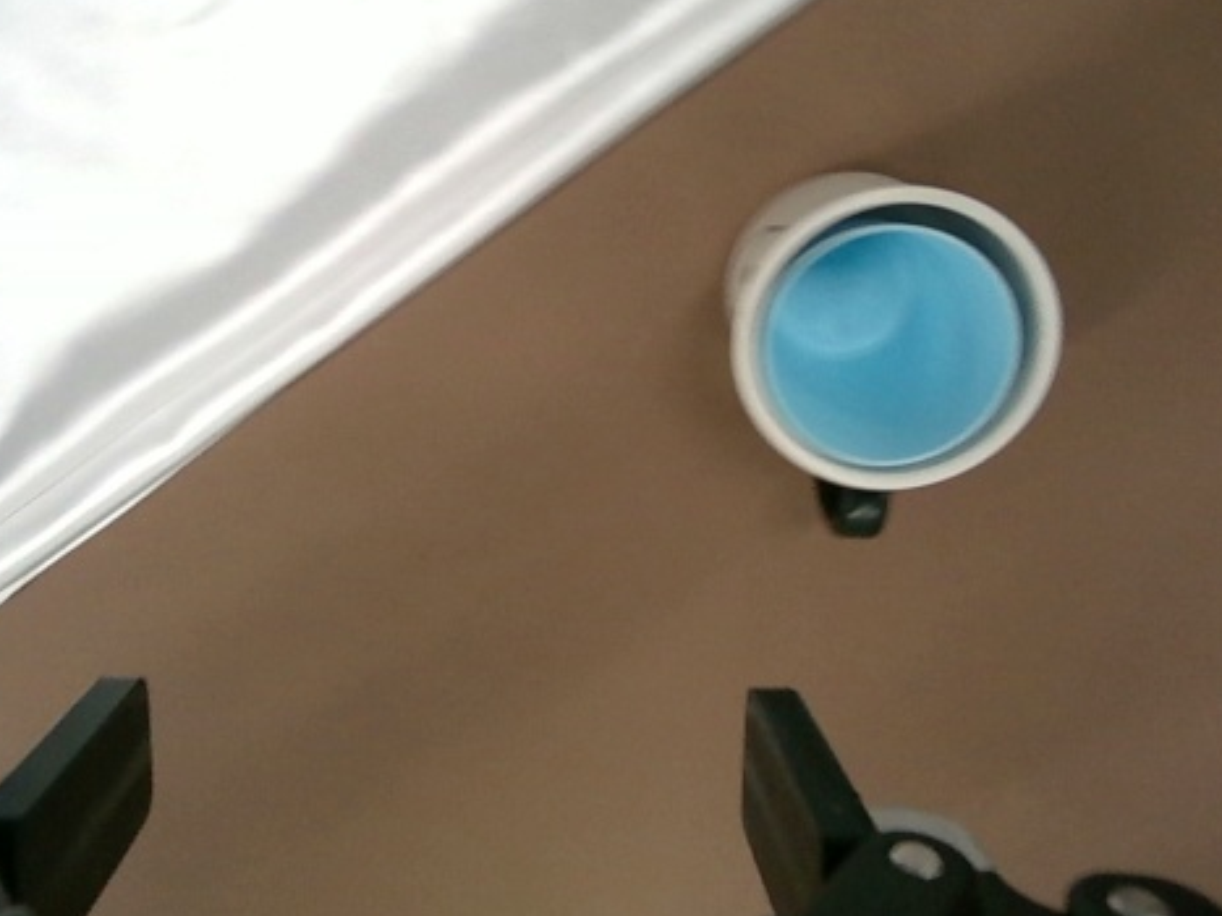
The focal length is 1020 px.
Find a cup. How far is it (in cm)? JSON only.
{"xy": [898, 312], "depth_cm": 36.9}
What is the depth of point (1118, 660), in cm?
41.6
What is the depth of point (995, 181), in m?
0.370
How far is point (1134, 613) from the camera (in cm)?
41.0
